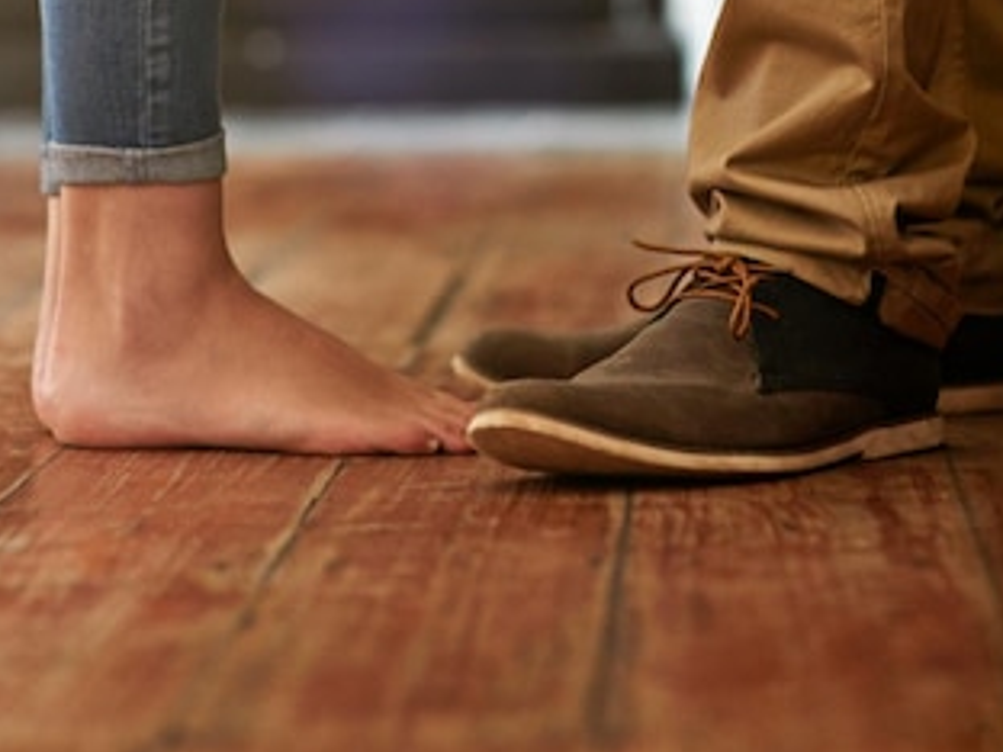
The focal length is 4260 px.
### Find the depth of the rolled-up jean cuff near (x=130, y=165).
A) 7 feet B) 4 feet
A

